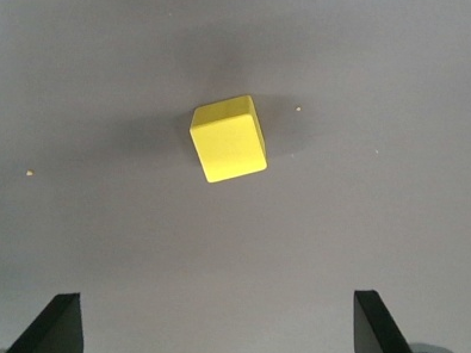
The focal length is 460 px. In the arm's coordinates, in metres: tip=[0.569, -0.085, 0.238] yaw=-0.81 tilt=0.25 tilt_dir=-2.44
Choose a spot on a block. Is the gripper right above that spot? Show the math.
Block: at (230, 141)
Spot straight below the gripper: (235, 116)
Gap right in the image ≈ -0.004 m
Gap up in the image ≈ -0.018 m
Image right, in the arm's axes = (cos(yaw), sin(yaw)) = (cos(-0.81), sin(-0.81)) = (0.689, -0.724)
Image up, in the arm's axes = (-sin(yaw), cos(yaw)) = (0.724, 0.689)
Move = gap right × image right + gap up × image up = -0.004 × (0.689, -0.724) + (-0.018) × (0.724, 0.689) = (-0.016, -0.010) m
Target = tip + move = (0.569, -0.085) + (-0.016, -0.010) = (0.553, -0.095) m
Length of the move = √((-0.016)² + (-0.010)²) = 0.019 m
Lined up (within 0.02 m)? 0.019 < 0.02, so yes
